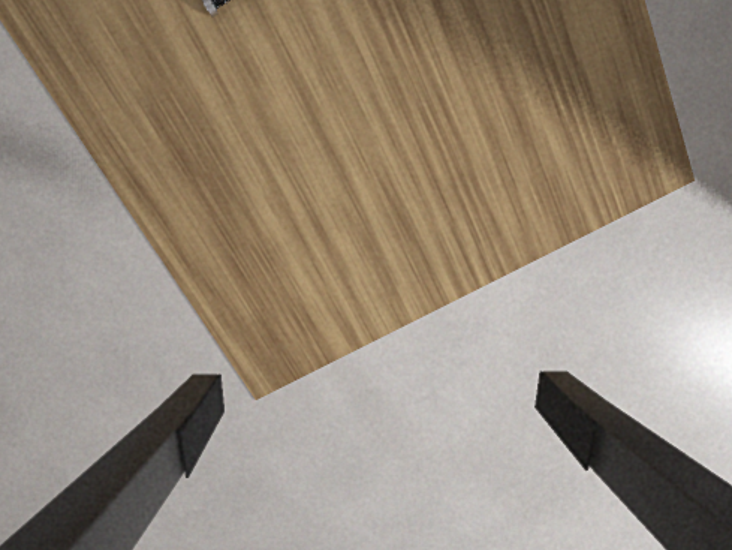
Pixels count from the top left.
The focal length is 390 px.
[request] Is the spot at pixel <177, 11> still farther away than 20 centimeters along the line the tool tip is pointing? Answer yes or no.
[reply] No
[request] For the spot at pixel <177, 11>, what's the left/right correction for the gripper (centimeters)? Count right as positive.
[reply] -8.9
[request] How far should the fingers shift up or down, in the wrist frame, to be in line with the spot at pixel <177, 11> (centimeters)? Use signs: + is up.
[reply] 14.2
